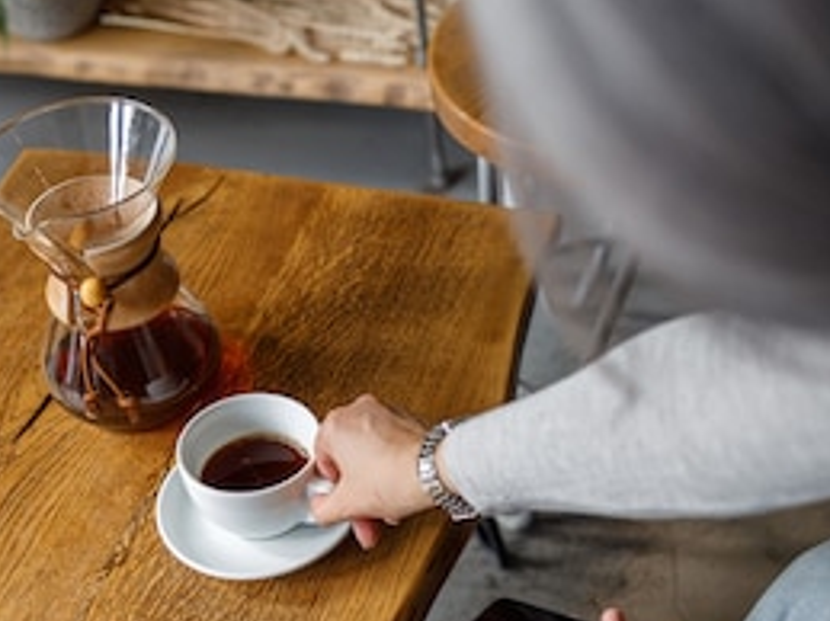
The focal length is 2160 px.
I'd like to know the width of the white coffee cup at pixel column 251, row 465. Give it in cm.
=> 9.1cm
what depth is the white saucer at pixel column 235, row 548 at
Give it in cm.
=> 140.8cm
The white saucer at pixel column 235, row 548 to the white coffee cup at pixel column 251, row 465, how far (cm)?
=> 6.1cm
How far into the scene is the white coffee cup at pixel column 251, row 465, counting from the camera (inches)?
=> 56.5in
